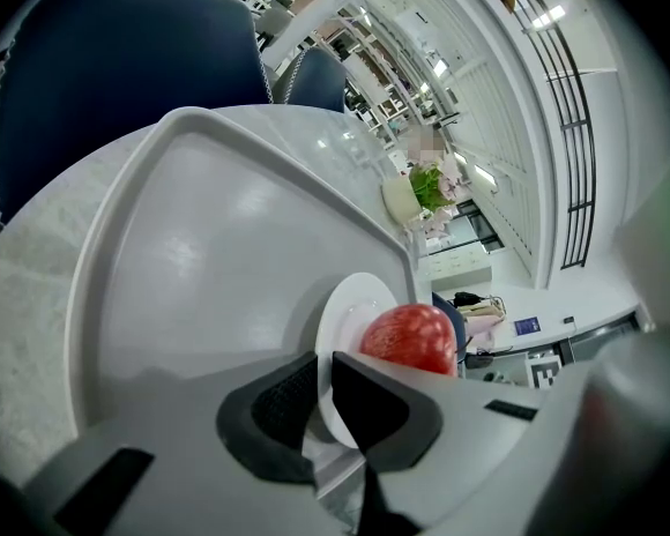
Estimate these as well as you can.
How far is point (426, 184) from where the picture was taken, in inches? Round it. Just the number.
14
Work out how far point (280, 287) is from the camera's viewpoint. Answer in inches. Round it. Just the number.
5
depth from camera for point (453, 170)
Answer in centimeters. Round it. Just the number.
34
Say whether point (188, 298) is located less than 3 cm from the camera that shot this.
No.
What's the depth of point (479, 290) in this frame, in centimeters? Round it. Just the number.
326
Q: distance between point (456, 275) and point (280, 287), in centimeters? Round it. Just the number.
431
